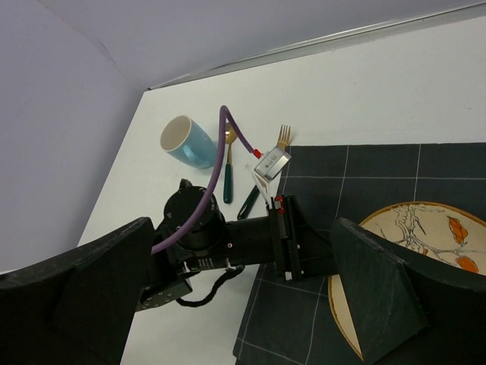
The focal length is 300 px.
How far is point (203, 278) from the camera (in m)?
0.52
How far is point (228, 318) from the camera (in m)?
0.46
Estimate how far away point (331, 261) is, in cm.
34.3
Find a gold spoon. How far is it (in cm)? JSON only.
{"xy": [226, 197], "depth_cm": 56.0}
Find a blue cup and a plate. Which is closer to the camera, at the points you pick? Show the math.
Blue cup: pixel (184, 140), depth ≈ 54.6 cm
Plate: pixel (443, 232), depth ≈ 33.6 cm
Compare the depths: 33.6 < 54.6
Closer to the camera: plate
